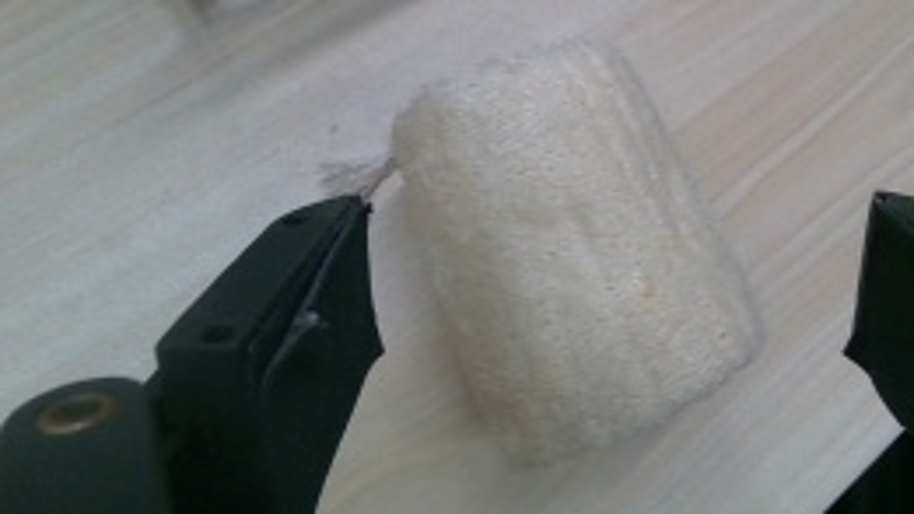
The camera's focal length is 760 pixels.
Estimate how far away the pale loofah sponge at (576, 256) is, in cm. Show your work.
Physical span ≈ 7.6 cm
Opposite edges: (500, 61), (644, 429)
Span in the image = √((644 − 500)² + (429 − 61)²) = 395 px
Distance from the camera = focal length × physical span ÷ span in the image = 760 × 7.6 ÷ 395 = 14.6 cm
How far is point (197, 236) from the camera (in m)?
0.186
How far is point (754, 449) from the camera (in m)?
0.208
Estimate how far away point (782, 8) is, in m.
0.239
